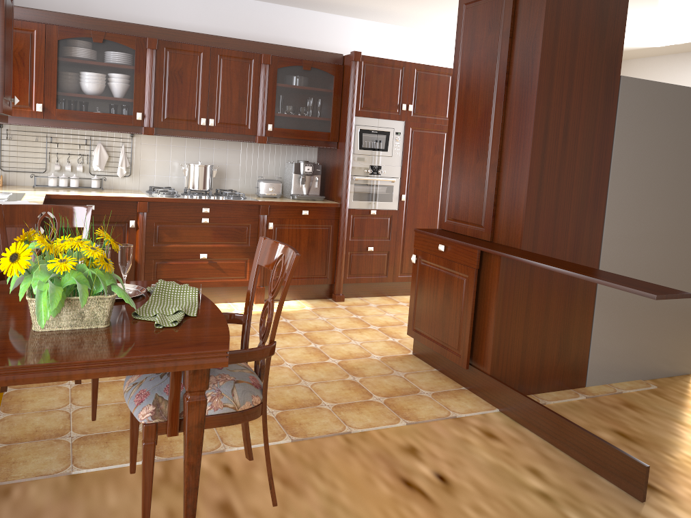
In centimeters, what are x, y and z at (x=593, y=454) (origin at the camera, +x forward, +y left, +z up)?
(256, -103, -80)

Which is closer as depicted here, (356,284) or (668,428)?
(668,428)

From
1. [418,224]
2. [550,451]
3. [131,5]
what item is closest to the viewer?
[550,451]

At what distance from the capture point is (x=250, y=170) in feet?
17.0

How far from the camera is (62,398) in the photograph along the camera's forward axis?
2865 mm

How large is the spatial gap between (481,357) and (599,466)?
834 millimetres

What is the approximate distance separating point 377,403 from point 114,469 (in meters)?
1.26

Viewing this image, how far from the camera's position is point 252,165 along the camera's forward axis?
5173mm

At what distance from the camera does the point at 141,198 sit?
4.25m

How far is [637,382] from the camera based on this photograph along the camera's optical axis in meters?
3.64

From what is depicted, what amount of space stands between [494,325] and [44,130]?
3.54m

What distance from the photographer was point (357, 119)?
4883mm

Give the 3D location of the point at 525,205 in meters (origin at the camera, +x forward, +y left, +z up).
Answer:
(3.08, -0.92, 0.27)

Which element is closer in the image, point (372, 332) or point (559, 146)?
point (559, 146)

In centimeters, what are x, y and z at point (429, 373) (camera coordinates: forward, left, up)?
(353, -48, -66)

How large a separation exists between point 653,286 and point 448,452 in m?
1.08

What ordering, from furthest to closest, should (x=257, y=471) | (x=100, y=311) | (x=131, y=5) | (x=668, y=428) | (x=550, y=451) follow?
(x=131, y=5) → (x=668, y=428) → (x=550, y=451) → (x=257, y=471) → (x=100, y=311)

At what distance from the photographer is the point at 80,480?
2.24 metres

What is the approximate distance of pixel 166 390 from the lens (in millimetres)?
1633

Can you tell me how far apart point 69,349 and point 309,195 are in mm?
3724

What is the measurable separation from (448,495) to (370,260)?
2.99 meters

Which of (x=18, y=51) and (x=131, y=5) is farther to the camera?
(x=131, y=5)

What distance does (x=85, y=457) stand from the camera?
2.38 m
